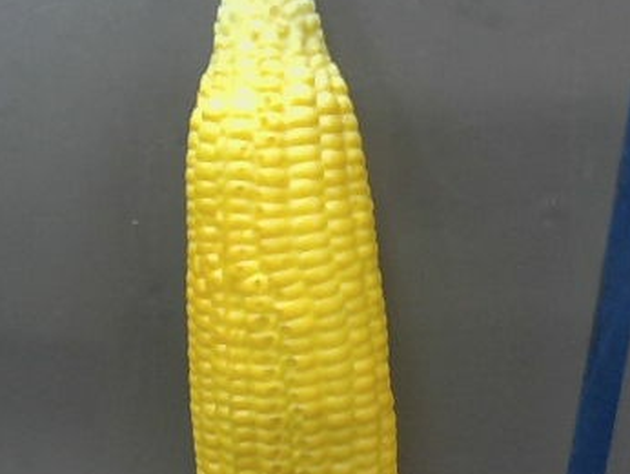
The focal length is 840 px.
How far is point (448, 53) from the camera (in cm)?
20.6
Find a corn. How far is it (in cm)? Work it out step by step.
Pixel: (294, 416)
Endpoints: (189, 305), (382, 294)
Size in the image = √((382 - 189)² + (305 - 294)²) = 193 px
True size ≈ 4.5 cm
Depth = focal length × true size / size in the image = 840 × 4.5 / 193 = 19.6 cm
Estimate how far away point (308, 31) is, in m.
0.186
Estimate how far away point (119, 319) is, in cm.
23.9
